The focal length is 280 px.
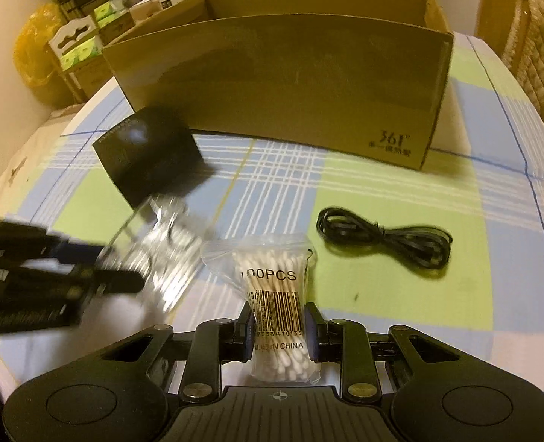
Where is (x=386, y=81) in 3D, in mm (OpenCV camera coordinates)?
(79, -99, 168)

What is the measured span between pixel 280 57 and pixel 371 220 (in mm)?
142

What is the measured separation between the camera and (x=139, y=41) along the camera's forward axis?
0.209 metres

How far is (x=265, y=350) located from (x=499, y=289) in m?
0.175

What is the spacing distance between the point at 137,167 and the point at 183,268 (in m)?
0.092

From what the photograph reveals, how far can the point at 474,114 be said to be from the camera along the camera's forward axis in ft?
0.859

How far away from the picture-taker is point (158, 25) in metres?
0.284

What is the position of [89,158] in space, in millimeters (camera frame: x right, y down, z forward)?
(-255, -92, 329)

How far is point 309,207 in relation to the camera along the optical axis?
221 millimetres

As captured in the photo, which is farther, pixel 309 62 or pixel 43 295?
pixel 309 62

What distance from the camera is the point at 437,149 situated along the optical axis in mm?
237

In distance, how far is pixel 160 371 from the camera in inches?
2.62

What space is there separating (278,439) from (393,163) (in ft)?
0.773

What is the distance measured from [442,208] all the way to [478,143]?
116 mm

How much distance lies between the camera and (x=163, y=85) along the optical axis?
25.5cm

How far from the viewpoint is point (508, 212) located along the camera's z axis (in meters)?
0.186

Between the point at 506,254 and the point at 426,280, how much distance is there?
0.272ft

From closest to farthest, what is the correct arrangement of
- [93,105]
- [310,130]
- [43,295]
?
[43,295]
[310,130]
[93,105]

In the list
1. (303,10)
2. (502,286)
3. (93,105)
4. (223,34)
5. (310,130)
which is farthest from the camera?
(93,105)

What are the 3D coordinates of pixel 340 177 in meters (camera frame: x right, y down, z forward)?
(0.058, -0.037, 0.234)

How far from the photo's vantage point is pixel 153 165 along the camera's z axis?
0.218 meters

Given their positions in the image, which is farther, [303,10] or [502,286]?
[303,10]

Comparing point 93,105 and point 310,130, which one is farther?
point 93,105
